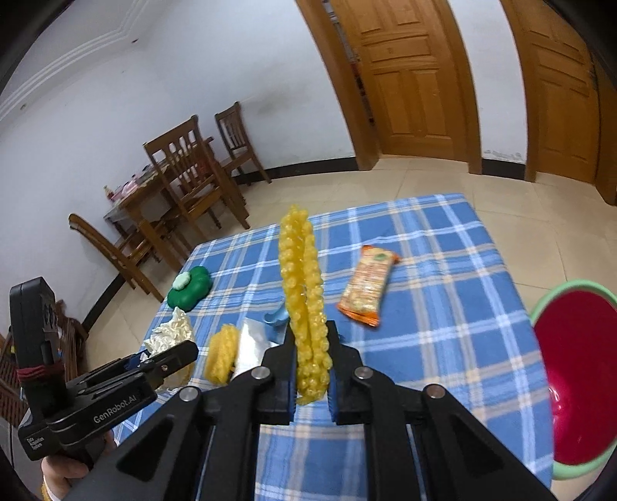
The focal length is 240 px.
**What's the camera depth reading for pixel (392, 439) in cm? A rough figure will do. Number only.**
5

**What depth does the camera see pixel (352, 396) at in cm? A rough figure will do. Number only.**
7

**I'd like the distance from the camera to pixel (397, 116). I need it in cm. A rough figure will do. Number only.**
155

